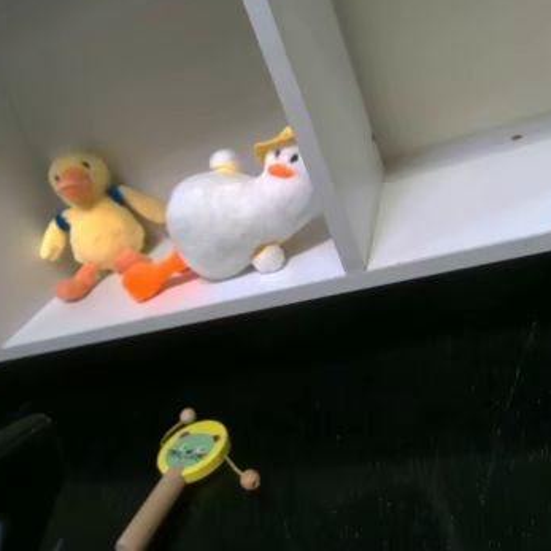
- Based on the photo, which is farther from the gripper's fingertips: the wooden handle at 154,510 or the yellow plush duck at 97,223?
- The yellow plush duck
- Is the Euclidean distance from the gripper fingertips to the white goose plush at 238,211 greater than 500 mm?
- No
